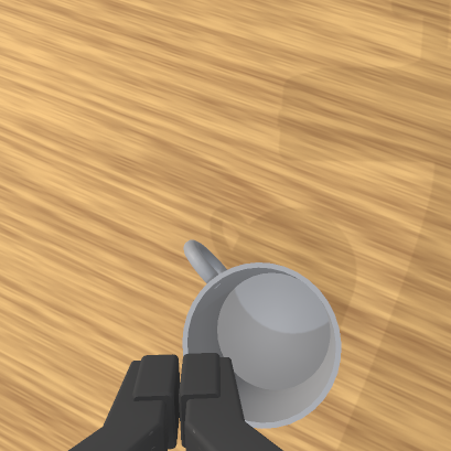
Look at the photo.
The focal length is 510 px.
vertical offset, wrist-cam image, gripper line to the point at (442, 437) down: 18.4 cm
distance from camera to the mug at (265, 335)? approximately 38.2 cm
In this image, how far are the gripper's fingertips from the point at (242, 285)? approximately 28.0 cm
